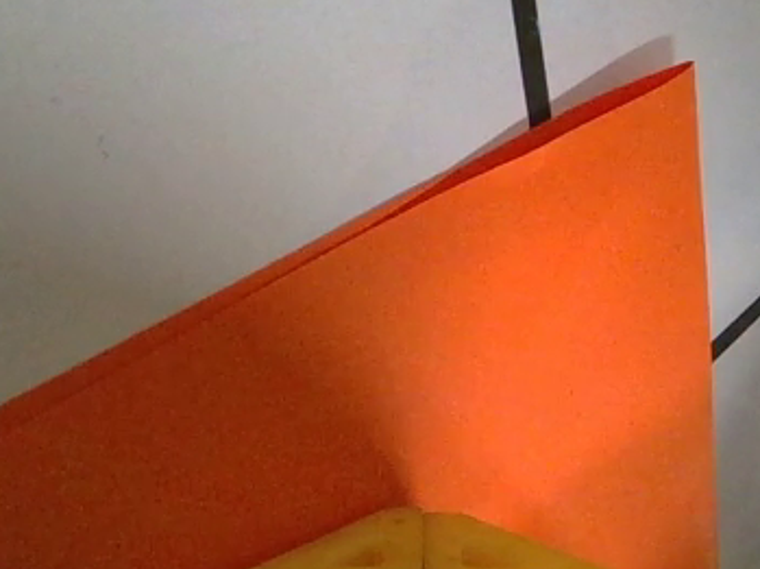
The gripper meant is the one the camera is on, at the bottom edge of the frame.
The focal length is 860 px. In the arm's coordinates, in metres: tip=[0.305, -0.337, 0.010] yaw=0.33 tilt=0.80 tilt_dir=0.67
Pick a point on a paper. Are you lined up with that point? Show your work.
Paper: at (486, 349)
Spot straight below the gripper: (406, 549)
Error right in the image ≈ 0.012 m
Error up in the image ≈ 0.021 m
Image right, in the arm's axes = (cos(yaw), sin(yaw)) = (cos(0.33), sin(0.33)) = (0.946, 0.324)
Image up, in the arm's axes = (-sin(yaw), cos(yaw)) = (-0.324, 0.946)
Move = error right × image right + error up × image up = 0.012 × (0.946, 0.324) + 0.021 × (-0.324, 0.946) = (0.005, 0.024) m
New position = tip + move = (0.305, -0.337) + (0.005, 0.024) = (0.310, -0.313) m
Distance to move = √(0.005² + 0.024²) = 0.025 m
Lined up (within 0.02 m)? 0.025 ≥ 0.02, so no
